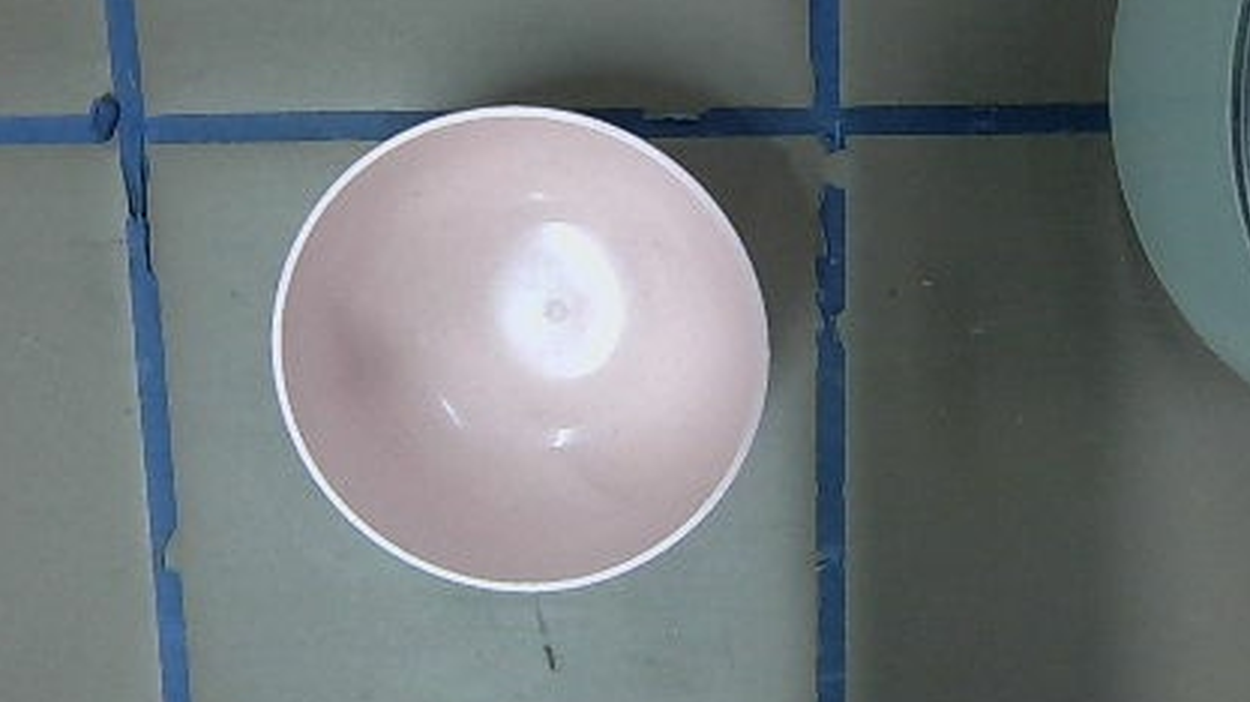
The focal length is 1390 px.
<question>i need the depth for the pink bowl
A) 18.6 inches B) 6.2 inches C) 10.7 inches D) 3.6 inches</question>
<answer>A</answer>
<question>How broad is the pink bowl?
A) 3.9 inches B) 5.8 inches</question>
<answer>B</answer>
